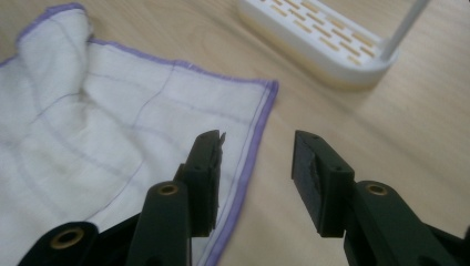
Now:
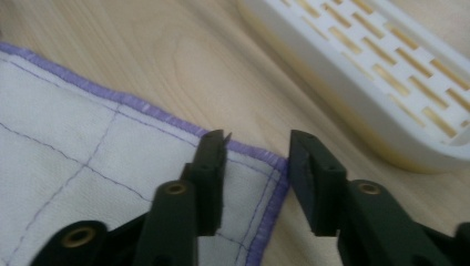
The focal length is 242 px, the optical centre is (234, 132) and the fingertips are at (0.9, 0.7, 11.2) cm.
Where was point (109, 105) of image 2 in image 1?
[167, 67]
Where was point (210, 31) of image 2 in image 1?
[222, 28]
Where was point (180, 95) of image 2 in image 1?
[209, 60]
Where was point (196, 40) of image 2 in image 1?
[215, 33]
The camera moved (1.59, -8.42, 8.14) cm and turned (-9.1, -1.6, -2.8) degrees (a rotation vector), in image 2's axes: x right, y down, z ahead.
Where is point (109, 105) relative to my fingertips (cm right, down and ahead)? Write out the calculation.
Match in image 1: (167, 67)
Lens distortion: small
Without the rotation = (167, 67) rotated by (9.1, 1.6, 2.8) degrees = (175, 21)
Shift in y = 21 - 105 = -84 px
Pixels from centre = 21 - 132 = -111 px
Depth = (focal length × move down - pixels from centre × move ahead) / shift = (242 × (-8.42) - (-111) × 8.14) / (-84) = (-2037.64 - (-903.54)) / (-84) = -1134.1 / (-84) = 13.5 cm
Right of the camera = (x - centre x) × depth / focal length = (109 - 234) × 13.5 / 242 = -7.0 cm
Down from the camera = (y - centre y) × depth / focal length = (105 - 132) × 13.5 / 242 = -1.5 cm
From the fingertips = (right, down, depth) - fingertips = (-7.0, -1.5, 13.5) - (0.9, 0.7, 11.2) = (-7.9, -2.2, 2.3) cm
Between the fingers? no
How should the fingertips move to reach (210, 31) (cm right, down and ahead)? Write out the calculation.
Match in image 1: (222, 28)
Lens distortion: small
Without the rotation = (222, 28) rotated by (9.1, 1.6, 2.8) degrees = (235, -22)
Shift in y = -22 - 31 = -53 px
Pixels from centre = -22 - 132 = -154 px
Depth = (focal length × move down - pixels from centre × move ahead) / shift = (242 × (-8.42) - (-154) × 8.14) / (-53) = (-2037.64 - (-1253.56)) / (-53) = -784.08 / (-53) = 14.8 cm
Right of the camera = (x - centre x) × depth / focal length = (210 - 234) × 14.8 / 242 = -1.5 cm
Down from the camera = (y - centre y) × depth / focal length = (31 - 132) × 14.8 / 242 = -6.2 cm
From the fingertips = (right, down, depth) - fingertips = (-1.5, -6.2, 14.8) - (0.9, 0.7, 11.2) = (-2.4, -6.9, 3.6) cm
Between the fingers? no
